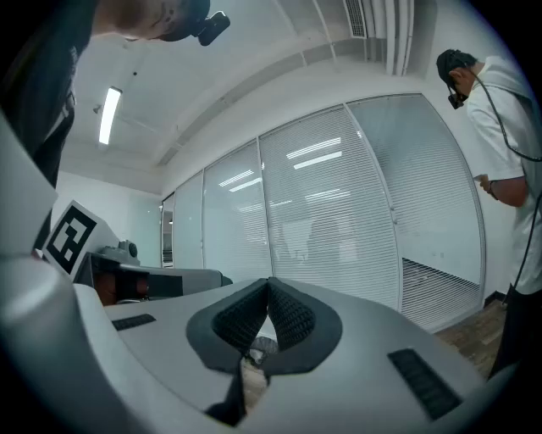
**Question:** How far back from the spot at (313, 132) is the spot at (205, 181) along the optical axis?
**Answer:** Around 80 centimetres

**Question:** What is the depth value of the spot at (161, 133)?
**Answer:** Around 212 centimetres

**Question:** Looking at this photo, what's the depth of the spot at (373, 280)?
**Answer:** Around 83 centimetres

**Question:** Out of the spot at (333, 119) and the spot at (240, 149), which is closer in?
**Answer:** The spot at (333, 119)

